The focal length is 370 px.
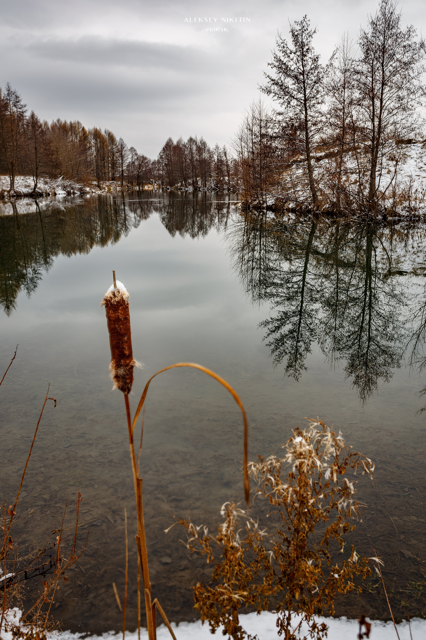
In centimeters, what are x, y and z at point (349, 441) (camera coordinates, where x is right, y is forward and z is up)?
(125, 340, -111)

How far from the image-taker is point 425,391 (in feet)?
14.4

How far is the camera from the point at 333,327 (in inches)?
254

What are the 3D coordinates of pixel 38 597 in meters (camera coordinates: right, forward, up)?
(-0.97, 2.08, -1.54)

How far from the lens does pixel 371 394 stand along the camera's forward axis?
14.3ft

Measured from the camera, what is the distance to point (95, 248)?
568 inches

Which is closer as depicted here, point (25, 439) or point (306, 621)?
point (306, 621)

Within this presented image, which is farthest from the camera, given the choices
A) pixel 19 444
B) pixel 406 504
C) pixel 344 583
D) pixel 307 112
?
pixel 307 112

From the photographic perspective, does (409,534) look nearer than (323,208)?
Yes

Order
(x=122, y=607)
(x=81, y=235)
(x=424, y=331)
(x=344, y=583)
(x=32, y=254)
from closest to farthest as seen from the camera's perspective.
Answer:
(x=344, y=583) < (x=122, y=607) < (x=424, y=331) < (x=32, y=254) < (x=81, y=235)

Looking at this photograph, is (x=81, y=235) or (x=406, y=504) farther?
(x=81, y=235)

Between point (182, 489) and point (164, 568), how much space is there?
26.0 inches

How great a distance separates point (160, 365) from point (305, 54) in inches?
862

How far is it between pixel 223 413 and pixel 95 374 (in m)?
1.95

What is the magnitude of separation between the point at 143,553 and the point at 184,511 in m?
1.83

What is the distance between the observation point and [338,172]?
19.0 metres

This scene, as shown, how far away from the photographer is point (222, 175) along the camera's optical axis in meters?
69.6

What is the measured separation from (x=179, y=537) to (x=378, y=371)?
3.50m

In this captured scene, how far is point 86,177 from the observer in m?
61.8

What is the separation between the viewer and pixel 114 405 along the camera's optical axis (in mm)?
4199

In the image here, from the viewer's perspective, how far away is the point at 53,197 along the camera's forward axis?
47.7 meters

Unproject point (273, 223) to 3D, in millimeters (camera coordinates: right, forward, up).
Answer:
(3176, 19688, 5099)

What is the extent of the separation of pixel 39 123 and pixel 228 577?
57.6 metres
